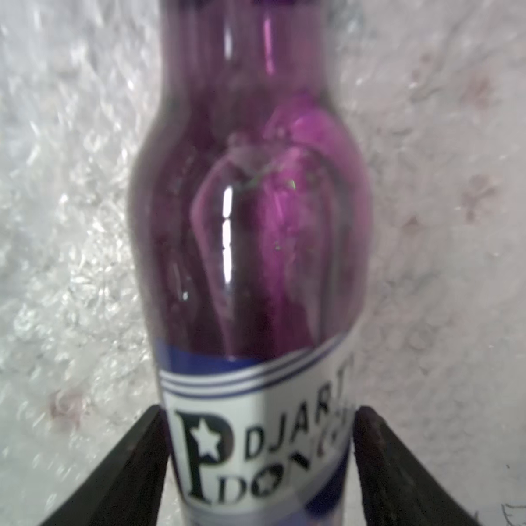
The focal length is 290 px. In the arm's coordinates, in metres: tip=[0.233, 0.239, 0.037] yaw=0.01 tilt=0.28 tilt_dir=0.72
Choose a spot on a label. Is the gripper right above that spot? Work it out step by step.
Label: pixel (239, 481)
Going straight down, the gripper lands at: (249, 373)
Offset right in the image ≈ -0.011 m
Offset up in the image ≈ 0.012 m (measured in the arm's xy plane; from this camera angle, the point appears below the landing spot)
Image right, in the arm's axes = (cos(yaw), sin(yaw)) = (cos(0.01), sin(0.01)) = (1.000, 0.010)
Image up, in the arm's axes = (-sin(yaw), cos(yaw)) = (-0.010, 1.000)
Move = offset right × image right + offset up × image up = -0.011 × (1.000, 0.010) + 0.012 × (-0.010, 1.000) = (-0.011, 0.012) m
Goal = tip + move = (0.233, 0.239) + (-0.011, 0.012) = (0.222, 0.251) m
Distance to move = √((-0.011)² + 0.012²) = 0.016 m
Lined up (within 0.02 m)? 0.016 < 0.02, so yes
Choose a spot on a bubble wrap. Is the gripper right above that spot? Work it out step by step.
Bubble wrap: pixel (514, 108)
Going straight down, the gripper lands at: (249, 373)
Offset right in the image ≈ 0.096 m
Offset up in the image ≈ 0.094 m
Image right, in the arm's axes = (cos(yaw), sin(yaw)) = (cos(0.01), sin(0.01)) = (1.000, 0.010)
Image up, in the arm's axes = (-sin(yaw), cos(yaw)) = (-0.010, 1.000)
Move = offset right × image right + offset up × image up = 0.096 × (1.000, 0.010) + 0.094 × (-0.010, 1.000) = (0.095, 0.095) m
Goal = tip + move = (0.233, 0.239) + (0.095, 0.095) = (0.328, 0.334) m
Distance to move = √(0.095² + 0.095²) = 0.134 m
Lined up (within 0.02 m)? 0.134 ≥ 0.02, so no
